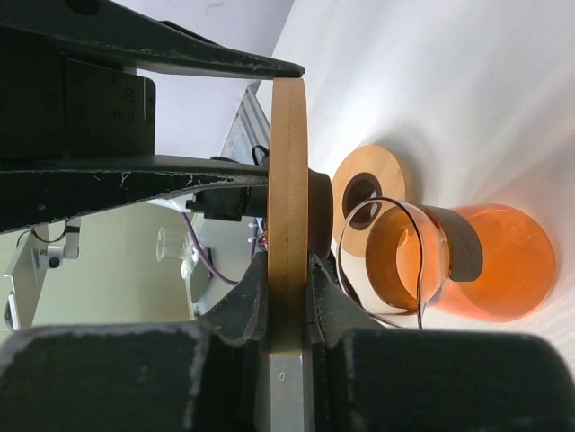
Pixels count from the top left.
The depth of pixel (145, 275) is 180.6 cm.
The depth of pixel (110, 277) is 172.3 cm.
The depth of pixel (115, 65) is 15.2 cm.
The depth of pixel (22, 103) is 12.3 cm.
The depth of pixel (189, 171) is 13.8 cm.
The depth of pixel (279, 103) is 11.7 cm.
